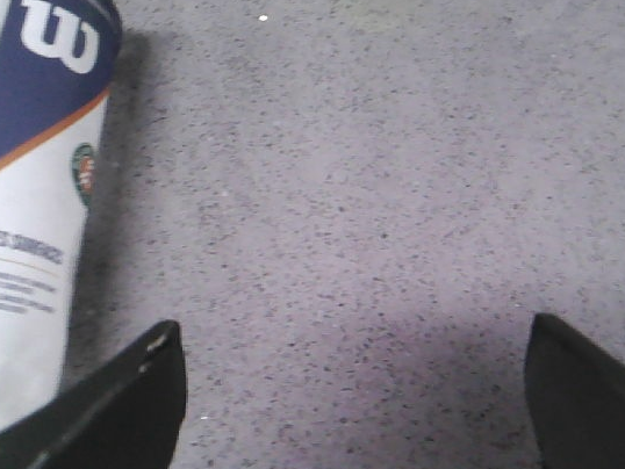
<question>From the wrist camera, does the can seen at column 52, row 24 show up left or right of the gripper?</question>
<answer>left</answer>
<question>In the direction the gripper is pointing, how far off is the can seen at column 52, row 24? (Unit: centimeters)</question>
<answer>17.9cm</answer>
